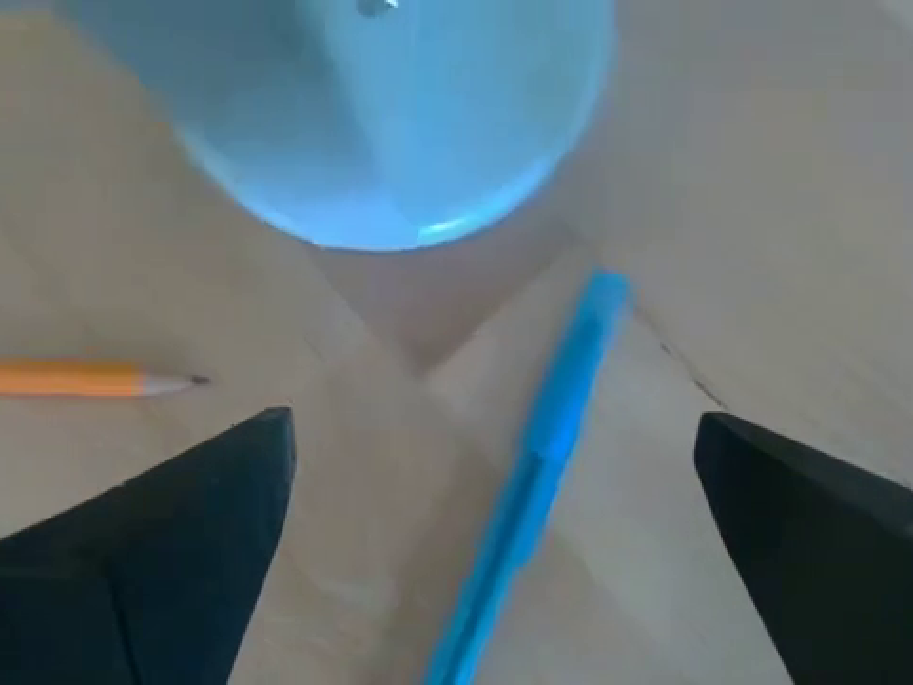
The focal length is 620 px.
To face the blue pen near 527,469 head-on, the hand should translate 0.3 inches to the right and 0.8 inches down.
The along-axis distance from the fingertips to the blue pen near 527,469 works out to 0.9 inches.
